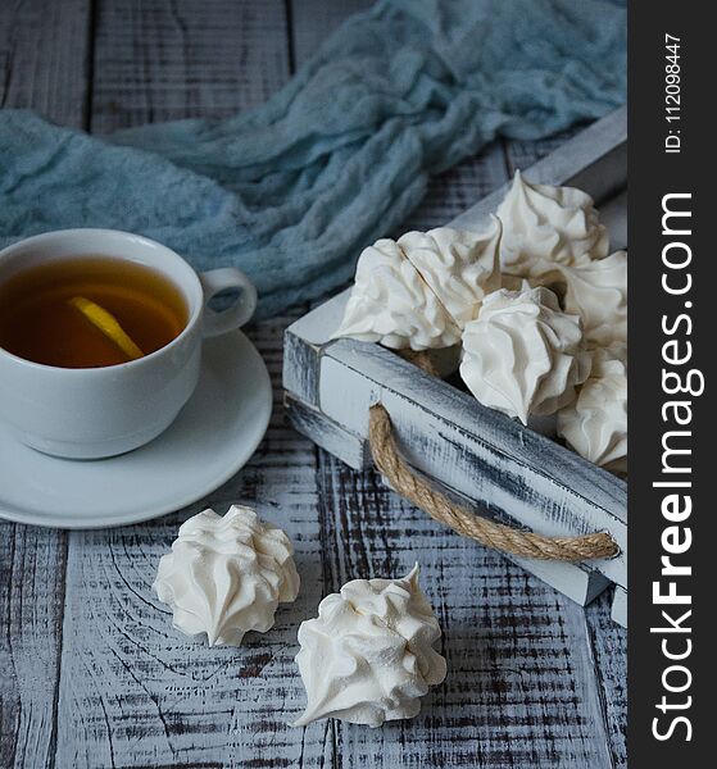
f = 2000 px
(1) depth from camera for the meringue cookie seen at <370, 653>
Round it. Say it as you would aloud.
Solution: seventy-seven centimetres
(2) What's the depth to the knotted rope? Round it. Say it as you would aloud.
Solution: eighty-two centimetres
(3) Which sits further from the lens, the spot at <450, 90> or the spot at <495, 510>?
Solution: the spot at <450, 90>
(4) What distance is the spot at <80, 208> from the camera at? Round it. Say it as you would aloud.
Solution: ninety-nine centimetres
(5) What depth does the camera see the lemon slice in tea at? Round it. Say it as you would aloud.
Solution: eighty-six centimetres
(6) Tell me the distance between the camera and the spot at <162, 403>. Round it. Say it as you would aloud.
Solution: eighty-five centimetres
